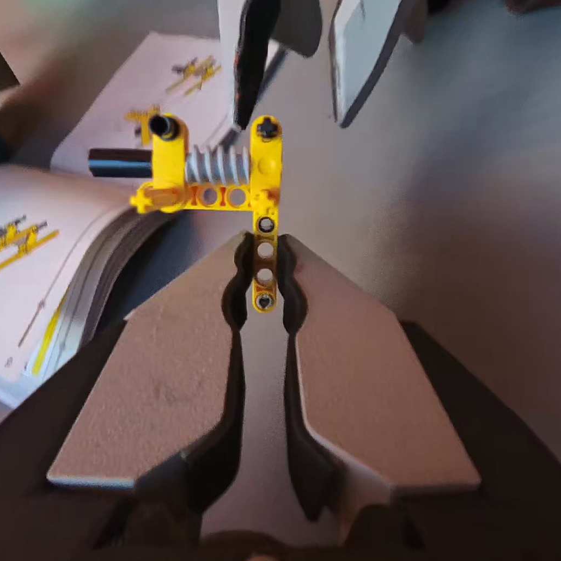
What depth does the camera see the small yellow lego assembly near (220, 174) at? No need to be exact.
Answer: roughly 11 centimetres
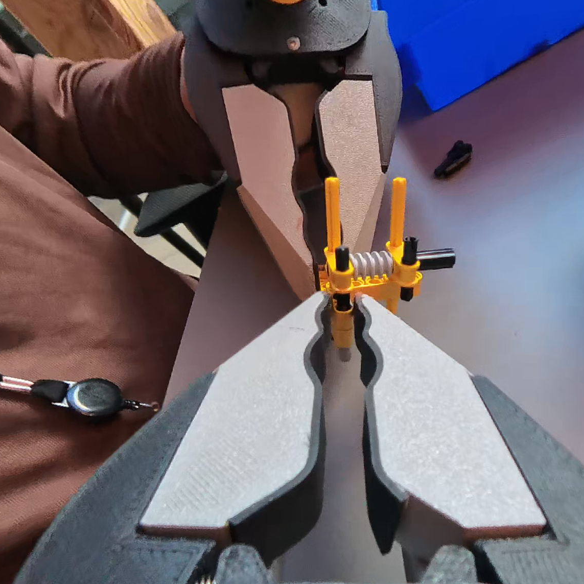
What depth does the camera see the assembly near (342, 312) at? No need to be exact.
Answer: roughly 15 centimetres
